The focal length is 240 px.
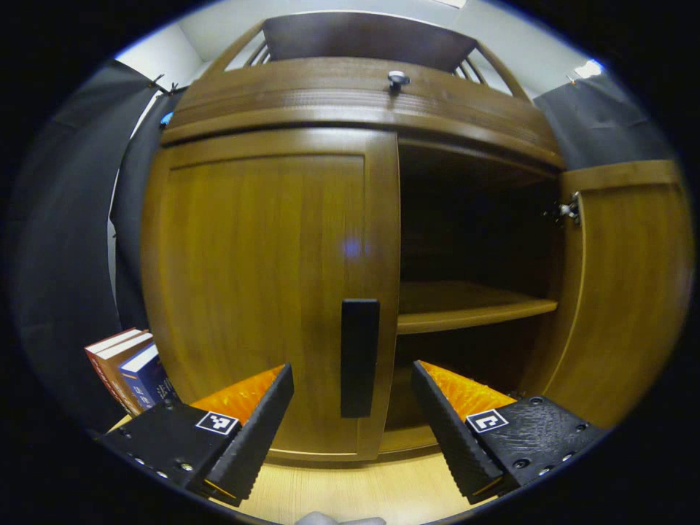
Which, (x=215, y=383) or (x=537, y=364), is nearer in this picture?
(x=215, y=383)

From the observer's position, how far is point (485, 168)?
0.824 feet

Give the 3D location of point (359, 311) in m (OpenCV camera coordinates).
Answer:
(0.008, 0.047, 0.192)

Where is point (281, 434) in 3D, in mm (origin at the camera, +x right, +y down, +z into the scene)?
(-91, 253, 214)

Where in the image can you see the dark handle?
(359,357)

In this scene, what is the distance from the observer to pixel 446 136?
7.65 inches

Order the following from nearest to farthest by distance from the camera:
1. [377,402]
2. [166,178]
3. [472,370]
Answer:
[166,178] → [377,402] → [472,370]

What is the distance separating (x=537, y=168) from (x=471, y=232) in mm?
274

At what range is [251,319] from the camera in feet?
0.639

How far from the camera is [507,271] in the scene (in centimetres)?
35.4

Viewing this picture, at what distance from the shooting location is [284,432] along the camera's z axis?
0.214 meters

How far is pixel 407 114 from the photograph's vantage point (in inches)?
7.27

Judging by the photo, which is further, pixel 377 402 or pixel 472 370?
pixel 472 370

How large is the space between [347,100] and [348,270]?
0.192 meters

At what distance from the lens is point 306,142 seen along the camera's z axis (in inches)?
7.23

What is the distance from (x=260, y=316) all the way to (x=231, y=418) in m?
0.134

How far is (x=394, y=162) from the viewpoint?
192mm

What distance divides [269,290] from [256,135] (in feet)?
0.542
